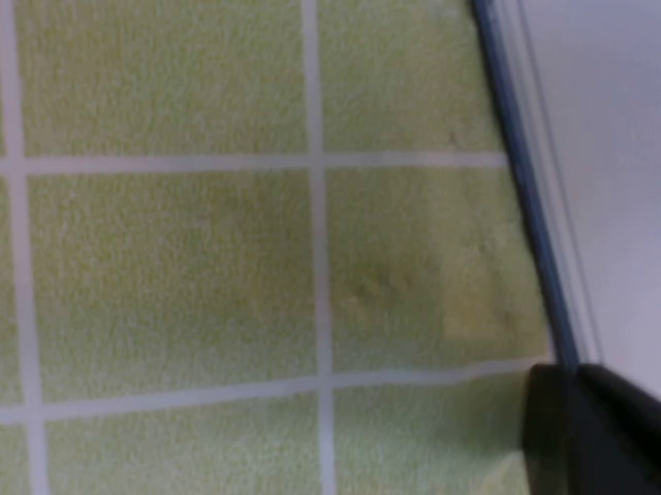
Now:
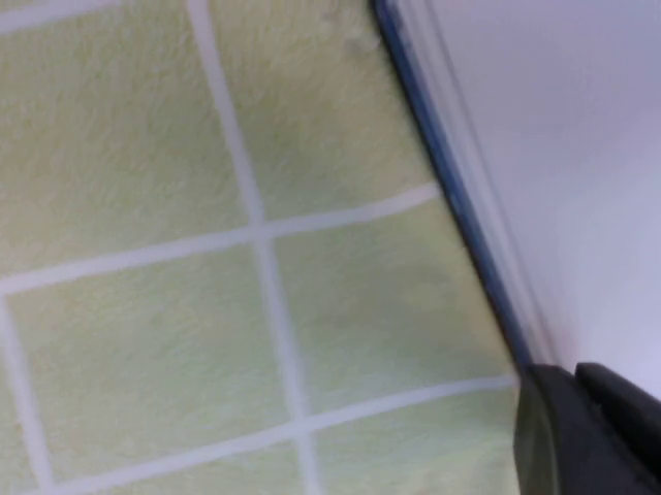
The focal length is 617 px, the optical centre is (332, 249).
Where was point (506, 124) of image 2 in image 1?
[582, 104]
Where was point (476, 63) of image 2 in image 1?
[564, 44]
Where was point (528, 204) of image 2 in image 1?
[592, 182]
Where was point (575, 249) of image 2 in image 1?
[627, 234]
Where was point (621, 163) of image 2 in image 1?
out of view
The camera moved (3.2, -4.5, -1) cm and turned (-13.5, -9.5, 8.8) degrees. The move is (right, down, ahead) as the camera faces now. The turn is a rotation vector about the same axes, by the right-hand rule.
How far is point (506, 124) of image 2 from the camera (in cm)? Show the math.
Match in image 1: (582, 104)
Lens distortion: small
With the camera's turn undone = (582, 104) rotated by (13.5, 9.5, -8.8) degrees = (702, -138)
Parallax in y = -138 - 124 = -262 px
Pixels from centre = -138 - 249 = -387 px
Depth = (focal length · move down - pixels from centre · move ahead) / parallax = (617 · (-4.5) - (-387) · (-1)) / (-262) = (-2776.5 - 387) / (-262) = -3163.5 / (-262) = 12.1 cm
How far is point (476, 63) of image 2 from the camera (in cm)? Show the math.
Match in image 1: (564, 44)
Lens distortion: small
With the camera's turn undone = (564, 44) rotated by (13.5, 9.5, -8.8) degrees = (675, -213)
Parallax in y = -213 - 63 = -276 px
Pixels from centre = -213 - 249 = -462 px
Depth = (focal length · move down - pixels from centre · move ahead) / parallax = (617 · (-4.5) - (-462) · (-1)) / (-276) = (-2776.5 - 462) / (-276) = -3238.5 / (-276) = 11.7 cm
